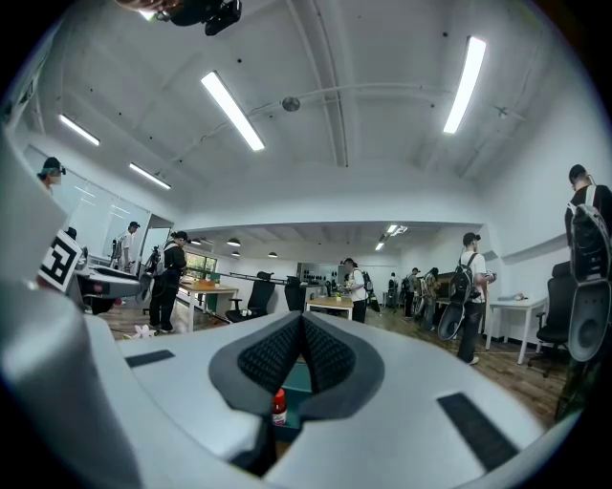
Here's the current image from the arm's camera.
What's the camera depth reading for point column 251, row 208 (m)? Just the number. 3.14
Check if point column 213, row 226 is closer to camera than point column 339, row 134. No
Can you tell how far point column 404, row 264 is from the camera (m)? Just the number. 5.29
